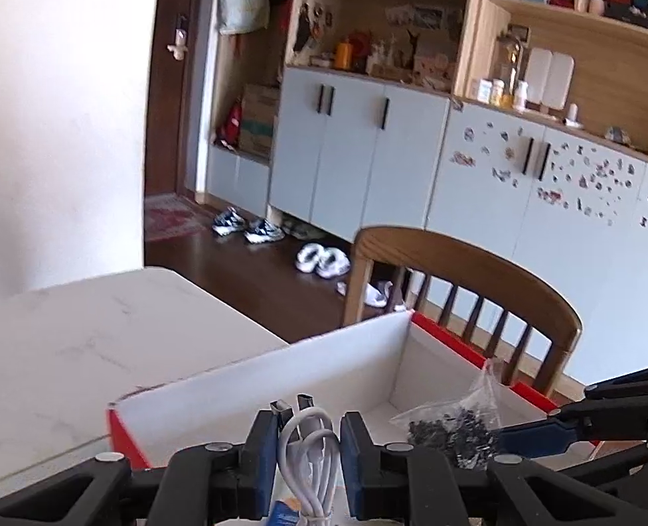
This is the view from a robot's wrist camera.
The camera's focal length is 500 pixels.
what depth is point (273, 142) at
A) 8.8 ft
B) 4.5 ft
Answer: A
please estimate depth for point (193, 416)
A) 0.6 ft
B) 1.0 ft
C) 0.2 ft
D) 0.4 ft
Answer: B
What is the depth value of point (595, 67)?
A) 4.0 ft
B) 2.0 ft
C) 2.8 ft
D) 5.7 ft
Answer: D
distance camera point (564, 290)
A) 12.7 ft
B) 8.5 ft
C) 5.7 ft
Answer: C
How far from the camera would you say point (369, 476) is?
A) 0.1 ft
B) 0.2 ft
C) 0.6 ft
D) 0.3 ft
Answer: D
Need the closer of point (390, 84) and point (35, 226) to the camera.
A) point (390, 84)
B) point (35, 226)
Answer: B
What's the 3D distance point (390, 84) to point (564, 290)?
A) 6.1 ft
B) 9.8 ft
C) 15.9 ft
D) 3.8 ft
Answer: D
